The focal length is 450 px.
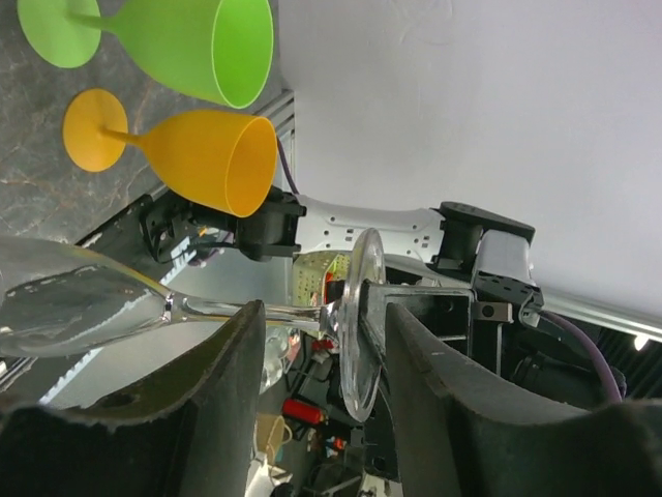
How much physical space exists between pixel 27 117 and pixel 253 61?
183 mm

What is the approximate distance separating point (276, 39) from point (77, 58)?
0.385m

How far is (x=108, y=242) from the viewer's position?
0.463 meters

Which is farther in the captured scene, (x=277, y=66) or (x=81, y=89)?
(x=277, y=66)

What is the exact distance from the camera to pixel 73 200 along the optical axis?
408mm

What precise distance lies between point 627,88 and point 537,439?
2.368 feet

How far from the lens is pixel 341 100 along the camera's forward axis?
76.7cm

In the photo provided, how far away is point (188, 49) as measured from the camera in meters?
0.282

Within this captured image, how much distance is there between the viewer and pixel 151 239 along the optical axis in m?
0.515

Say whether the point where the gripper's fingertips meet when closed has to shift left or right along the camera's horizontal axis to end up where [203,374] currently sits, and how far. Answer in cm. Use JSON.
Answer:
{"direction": "left", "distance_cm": 2.2}

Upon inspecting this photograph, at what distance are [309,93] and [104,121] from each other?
0.431m

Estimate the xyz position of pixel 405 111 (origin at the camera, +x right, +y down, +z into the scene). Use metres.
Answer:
(0.123, -0.226, 0.735)

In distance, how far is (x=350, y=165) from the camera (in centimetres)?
83.5

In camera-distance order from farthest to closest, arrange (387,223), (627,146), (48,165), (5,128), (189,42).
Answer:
(627,146)
(387,223)
(48,165)
(5,128)
(189,42)

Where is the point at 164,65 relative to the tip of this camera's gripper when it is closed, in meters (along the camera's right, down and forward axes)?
(-0.110, -0.142, 0.150)

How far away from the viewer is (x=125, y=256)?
0.492 meters

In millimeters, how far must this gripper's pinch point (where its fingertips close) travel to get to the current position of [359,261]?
38

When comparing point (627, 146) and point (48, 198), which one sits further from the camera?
point (627, 146)

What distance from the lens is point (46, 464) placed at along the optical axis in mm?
35

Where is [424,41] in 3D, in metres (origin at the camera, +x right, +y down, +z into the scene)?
(0.139, -0.308, 0.664)

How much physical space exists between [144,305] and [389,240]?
417 millimetres

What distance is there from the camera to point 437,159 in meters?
0.766

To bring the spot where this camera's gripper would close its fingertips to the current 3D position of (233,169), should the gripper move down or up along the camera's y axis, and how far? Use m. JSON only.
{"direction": "up", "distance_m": 0.091}

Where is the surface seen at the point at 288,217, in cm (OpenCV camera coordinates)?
(-5.0, -3.6, 52.3)

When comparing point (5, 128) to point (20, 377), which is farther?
point (20, 377)

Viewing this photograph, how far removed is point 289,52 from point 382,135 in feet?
0.683

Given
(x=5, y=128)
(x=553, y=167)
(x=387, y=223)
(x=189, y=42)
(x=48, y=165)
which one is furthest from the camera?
(x=553, y=167)
